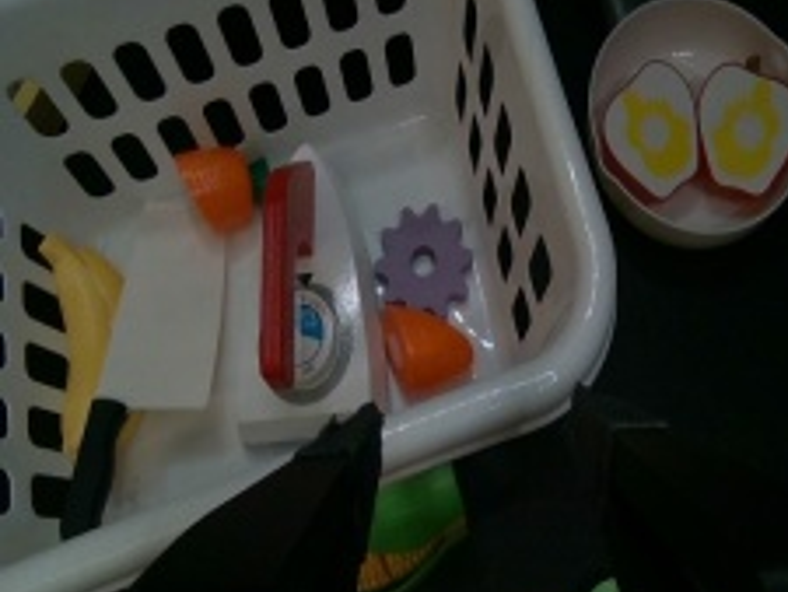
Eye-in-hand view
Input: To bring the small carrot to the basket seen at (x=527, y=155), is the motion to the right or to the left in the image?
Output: right
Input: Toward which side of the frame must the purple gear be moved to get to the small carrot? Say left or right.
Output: left
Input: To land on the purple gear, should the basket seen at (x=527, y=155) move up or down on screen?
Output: down
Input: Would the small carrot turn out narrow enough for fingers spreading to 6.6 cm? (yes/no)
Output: yes
